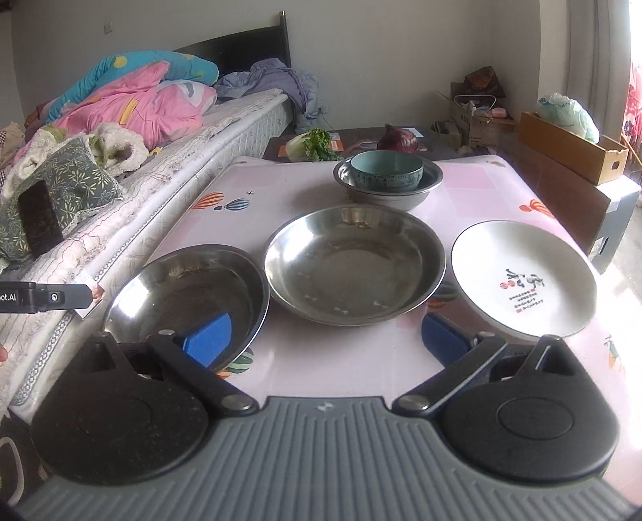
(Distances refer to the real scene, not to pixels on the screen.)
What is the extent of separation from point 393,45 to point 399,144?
1.383m

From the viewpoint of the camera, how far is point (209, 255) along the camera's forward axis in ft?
1.114

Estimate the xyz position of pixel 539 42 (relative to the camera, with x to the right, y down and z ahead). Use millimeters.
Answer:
(1043, -986, 921)

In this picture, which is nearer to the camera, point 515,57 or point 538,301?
point 538,301

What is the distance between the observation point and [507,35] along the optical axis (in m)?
1.168

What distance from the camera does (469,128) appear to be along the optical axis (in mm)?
1487

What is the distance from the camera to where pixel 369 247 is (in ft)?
1.203

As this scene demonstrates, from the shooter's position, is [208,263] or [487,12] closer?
[208,263]

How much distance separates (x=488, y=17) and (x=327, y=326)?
2.127 metres

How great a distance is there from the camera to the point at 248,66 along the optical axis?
1.673 meters

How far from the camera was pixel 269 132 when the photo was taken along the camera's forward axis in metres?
1.334

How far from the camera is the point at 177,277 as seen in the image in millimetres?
338

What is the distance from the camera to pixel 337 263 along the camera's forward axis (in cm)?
35.2

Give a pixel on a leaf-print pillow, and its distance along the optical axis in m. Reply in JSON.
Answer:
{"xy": [76, 176], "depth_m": 0.421}

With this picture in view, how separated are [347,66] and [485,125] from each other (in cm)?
93.2

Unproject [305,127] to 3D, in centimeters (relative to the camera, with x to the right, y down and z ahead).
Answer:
(-13.0, -74.8, 182.1)

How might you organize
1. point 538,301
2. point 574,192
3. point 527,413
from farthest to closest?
point 574,192 → point 538,301 → point 527,413

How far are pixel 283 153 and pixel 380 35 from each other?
1342 millimetres
